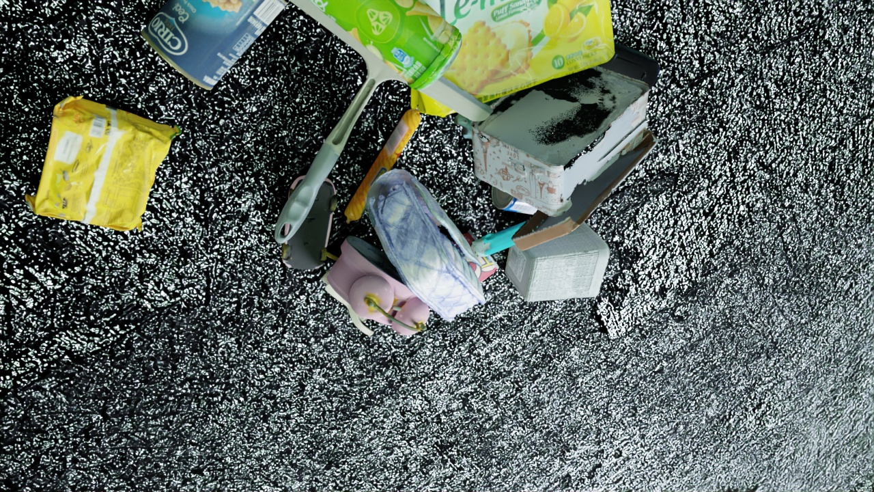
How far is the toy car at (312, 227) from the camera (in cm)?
73.6
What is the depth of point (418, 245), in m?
0.68
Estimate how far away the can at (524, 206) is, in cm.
84.2
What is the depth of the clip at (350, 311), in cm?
81.4
